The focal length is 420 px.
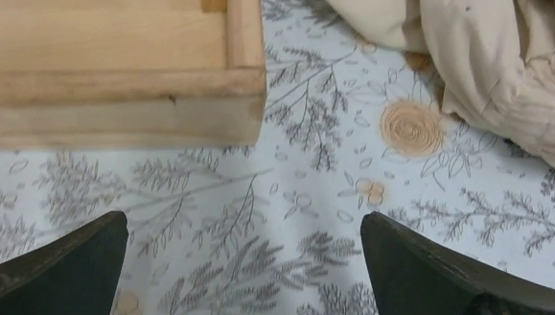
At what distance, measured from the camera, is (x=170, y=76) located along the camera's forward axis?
191 millimetres

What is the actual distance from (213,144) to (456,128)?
0.499 feet

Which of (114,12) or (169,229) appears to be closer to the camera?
(169,229)

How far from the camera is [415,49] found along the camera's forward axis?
28.2cm

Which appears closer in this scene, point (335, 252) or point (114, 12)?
point (335, 252)

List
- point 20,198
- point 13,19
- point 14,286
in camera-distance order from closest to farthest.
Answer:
1. point 14,286
2. point 20,198
3. point 13,19

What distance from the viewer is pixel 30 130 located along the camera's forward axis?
7.96 inches

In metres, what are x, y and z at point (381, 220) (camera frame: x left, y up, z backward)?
(-0.033, -0.020, -0.135)

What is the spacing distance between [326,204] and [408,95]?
9.5 centimetres

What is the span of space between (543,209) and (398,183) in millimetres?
86

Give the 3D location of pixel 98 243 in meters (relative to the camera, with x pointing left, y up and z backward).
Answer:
(0.053, -0.025, -0.118)

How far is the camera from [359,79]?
0.27 m

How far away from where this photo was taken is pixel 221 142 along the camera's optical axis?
23.4 centimetres

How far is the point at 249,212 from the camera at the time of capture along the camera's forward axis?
225mm

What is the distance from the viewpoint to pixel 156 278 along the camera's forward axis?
203mm

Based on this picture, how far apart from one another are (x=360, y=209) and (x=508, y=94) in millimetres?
96

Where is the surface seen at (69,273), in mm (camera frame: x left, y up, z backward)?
(52, -29, -98)

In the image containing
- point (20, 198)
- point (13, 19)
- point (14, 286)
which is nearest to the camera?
point (14, 286)

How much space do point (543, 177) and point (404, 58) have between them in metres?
0.11

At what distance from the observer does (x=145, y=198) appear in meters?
0.22

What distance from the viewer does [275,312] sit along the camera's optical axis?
0.20 metres

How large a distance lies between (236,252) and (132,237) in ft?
0.18
